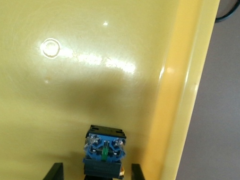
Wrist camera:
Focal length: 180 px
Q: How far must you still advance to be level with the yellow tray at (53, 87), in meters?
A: roughly 0.019 m
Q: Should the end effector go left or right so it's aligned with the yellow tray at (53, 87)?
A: left
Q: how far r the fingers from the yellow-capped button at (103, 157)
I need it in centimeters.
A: roughly 1.5 cm
